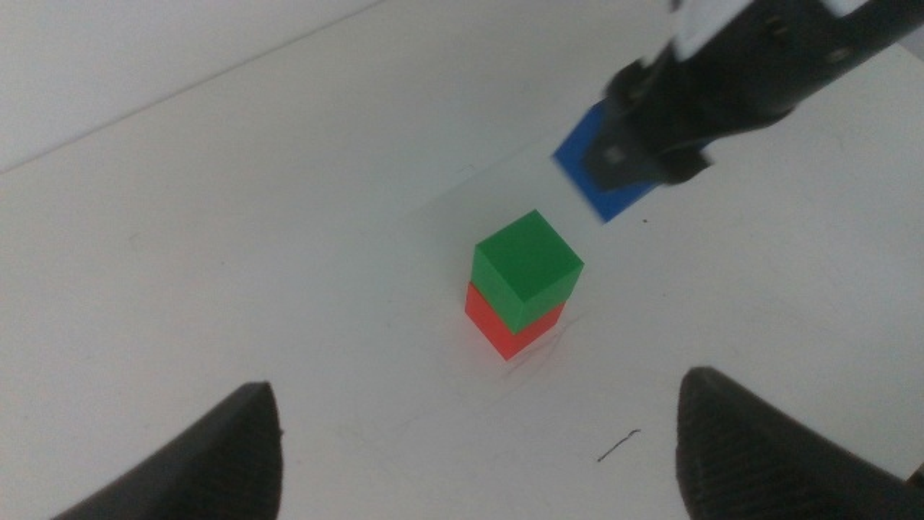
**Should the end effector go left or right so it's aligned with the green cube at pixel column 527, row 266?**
Hmm, right.

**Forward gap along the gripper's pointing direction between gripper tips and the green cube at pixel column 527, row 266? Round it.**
0.26 m along the approach axis.

